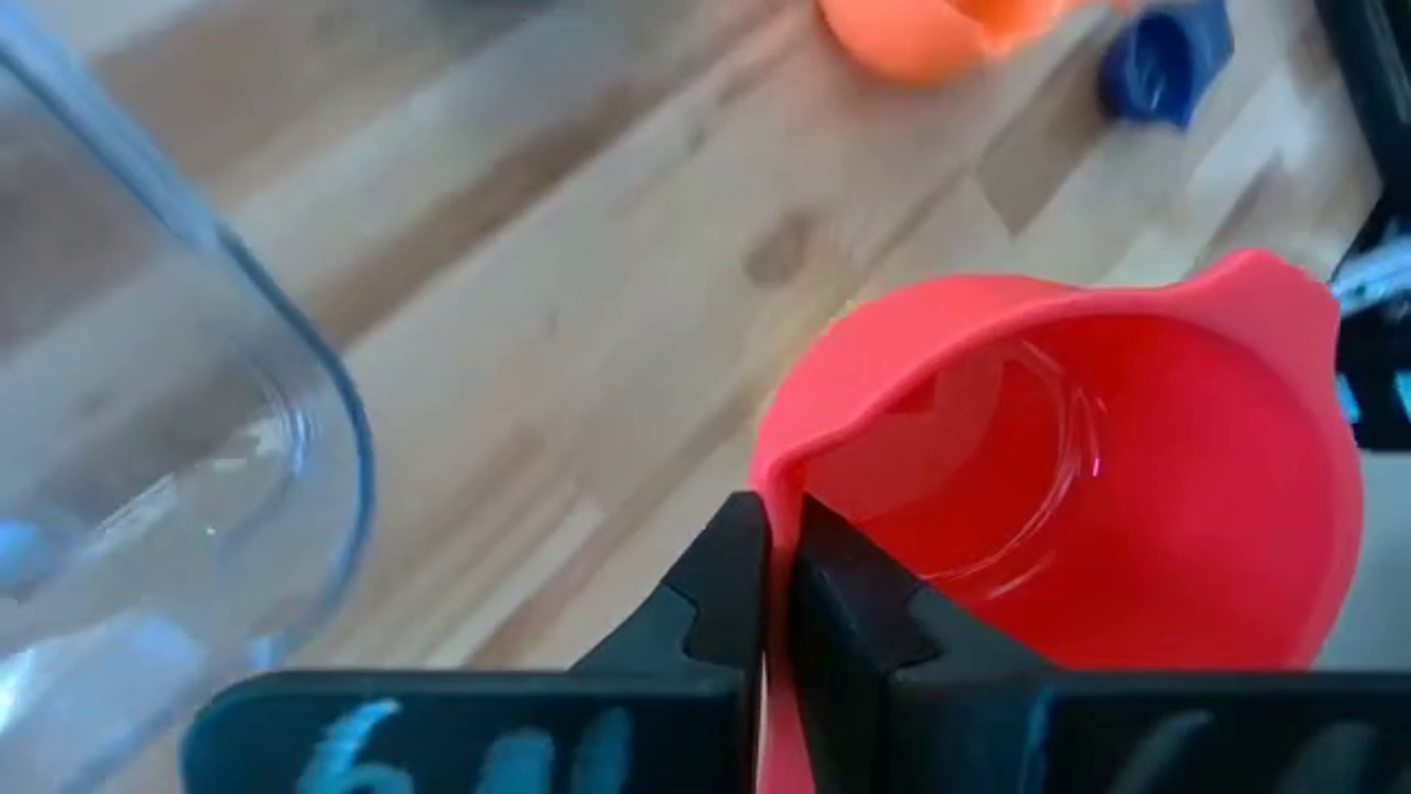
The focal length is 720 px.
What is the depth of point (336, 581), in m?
0.197
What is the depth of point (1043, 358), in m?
0.132
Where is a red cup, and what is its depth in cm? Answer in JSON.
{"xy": [1081, 442], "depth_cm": 13.2}
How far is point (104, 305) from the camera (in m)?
0.173
